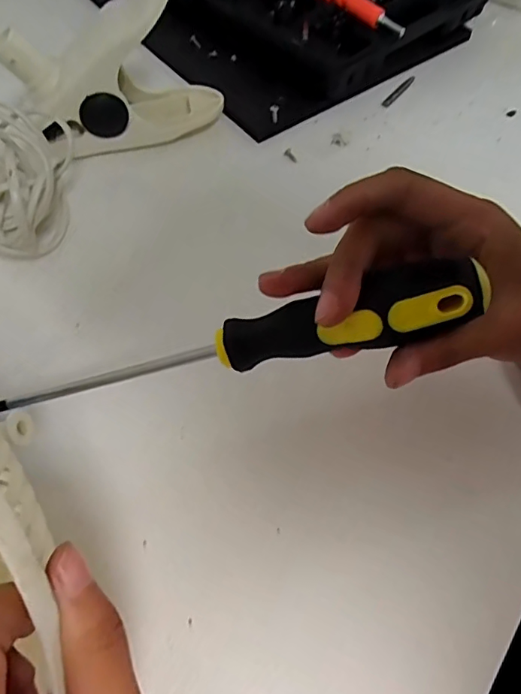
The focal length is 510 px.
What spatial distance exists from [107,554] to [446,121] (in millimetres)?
402

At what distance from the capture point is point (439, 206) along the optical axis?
19.0 centimetres

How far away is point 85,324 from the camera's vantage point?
0.31m

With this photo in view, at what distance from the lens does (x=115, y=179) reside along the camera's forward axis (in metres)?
0.39

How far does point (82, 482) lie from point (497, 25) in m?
0.55

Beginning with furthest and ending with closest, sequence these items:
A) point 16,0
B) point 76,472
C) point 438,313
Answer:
point 16,0
point 76,472
point 438,313

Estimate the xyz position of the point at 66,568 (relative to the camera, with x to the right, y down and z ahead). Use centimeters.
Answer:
(-5.2, 6.0, 13.9)

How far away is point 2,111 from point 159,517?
256 millimetres

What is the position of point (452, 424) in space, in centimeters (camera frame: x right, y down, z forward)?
(10.2, 4.1, 26.7)

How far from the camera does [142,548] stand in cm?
24.3

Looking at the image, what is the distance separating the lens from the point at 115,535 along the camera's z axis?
0.24 metres

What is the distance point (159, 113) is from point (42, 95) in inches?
3.56

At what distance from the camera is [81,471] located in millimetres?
244

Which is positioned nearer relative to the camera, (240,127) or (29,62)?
(29,62)

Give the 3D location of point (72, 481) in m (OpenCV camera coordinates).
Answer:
(-0.088, 0.063, 0.241)

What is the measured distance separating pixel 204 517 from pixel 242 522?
19mm

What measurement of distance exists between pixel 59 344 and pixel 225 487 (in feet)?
0.43

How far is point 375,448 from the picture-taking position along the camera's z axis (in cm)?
26.6

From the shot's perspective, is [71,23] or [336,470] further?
[71,23]

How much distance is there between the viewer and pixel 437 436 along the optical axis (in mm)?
266

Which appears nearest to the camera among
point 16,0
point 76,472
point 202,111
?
point 76,472

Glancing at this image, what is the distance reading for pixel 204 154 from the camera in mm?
396

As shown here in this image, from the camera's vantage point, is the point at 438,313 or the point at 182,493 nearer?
the point at 438,313
